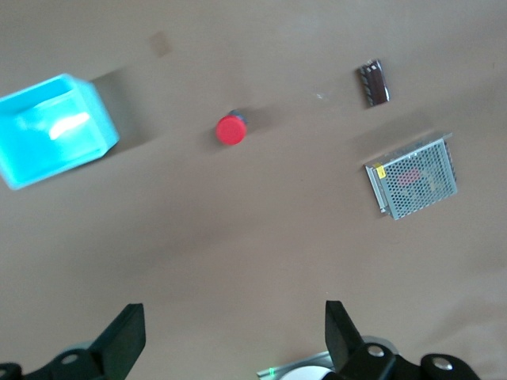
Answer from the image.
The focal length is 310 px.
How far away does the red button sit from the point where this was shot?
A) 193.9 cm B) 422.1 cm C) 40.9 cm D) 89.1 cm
C

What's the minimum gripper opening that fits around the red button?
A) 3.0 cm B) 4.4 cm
B

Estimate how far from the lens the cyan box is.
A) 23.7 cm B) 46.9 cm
B

